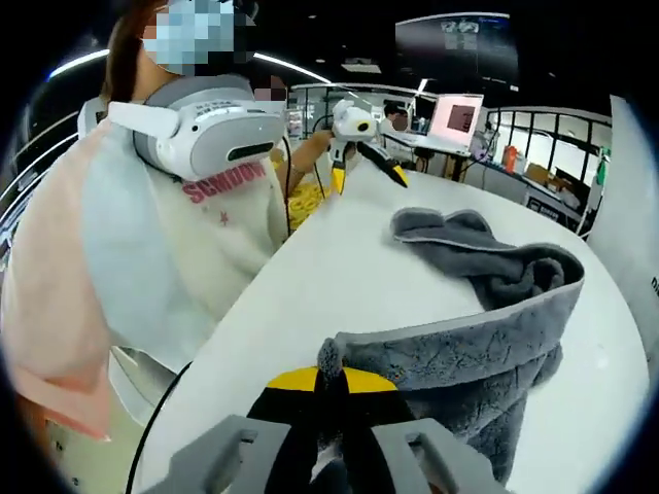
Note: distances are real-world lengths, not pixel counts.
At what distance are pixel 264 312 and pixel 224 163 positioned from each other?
0.523 ft

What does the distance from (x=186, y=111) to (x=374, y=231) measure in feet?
1.02

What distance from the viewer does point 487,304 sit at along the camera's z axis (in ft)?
0.73

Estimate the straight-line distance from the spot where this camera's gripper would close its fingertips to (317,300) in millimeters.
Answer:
107

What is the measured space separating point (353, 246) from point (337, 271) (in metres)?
0.06

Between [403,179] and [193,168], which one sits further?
[403,179]

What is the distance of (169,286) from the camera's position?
200mm

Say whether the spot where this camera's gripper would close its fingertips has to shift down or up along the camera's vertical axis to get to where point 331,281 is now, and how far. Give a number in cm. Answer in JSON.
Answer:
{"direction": "up", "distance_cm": 3.5}

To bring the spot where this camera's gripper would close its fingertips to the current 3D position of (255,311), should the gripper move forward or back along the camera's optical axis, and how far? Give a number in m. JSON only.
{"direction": "forward", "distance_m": 0.085}

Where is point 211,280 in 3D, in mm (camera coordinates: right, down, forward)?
(-148, 20, 242)

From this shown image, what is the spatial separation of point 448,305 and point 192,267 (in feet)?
1.00

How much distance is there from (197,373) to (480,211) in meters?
0.68

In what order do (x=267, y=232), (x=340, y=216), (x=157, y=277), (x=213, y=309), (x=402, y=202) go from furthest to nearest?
(x=402, y=202), (x=340, y=216), (x=267, y=232), (x=213, y=309), (x=157, y=277)

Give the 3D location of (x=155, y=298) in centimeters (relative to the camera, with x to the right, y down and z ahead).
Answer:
(-20.3, 4.0, 19.0)

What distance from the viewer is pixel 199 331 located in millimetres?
236

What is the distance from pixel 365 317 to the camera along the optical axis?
21.2 cm

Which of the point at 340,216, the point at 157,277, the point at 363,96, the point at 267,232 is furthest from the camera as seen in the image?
the point at 363,96

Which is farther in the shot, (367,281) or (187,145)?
(367,281)

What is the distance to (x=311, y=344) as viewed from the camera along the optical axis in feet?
0.61

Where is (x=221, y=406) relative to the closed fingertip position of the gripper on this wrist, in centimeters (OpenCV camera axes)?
(-9.8, 5.8, 0.3)

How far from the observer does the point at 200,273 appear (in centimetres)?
22.7

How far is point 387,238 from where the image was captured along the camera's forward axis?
33.6 cm

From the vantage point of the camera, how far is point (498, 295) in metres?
0.21

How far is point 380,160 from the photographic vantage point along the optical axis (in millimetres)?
419

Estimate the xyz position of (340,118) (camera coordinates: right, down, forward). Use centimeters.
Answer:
(1.9, -28.6, 35.8)

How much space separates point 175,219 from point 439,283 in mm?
325

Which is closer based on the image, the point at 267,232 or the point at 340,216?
the point at 267,232
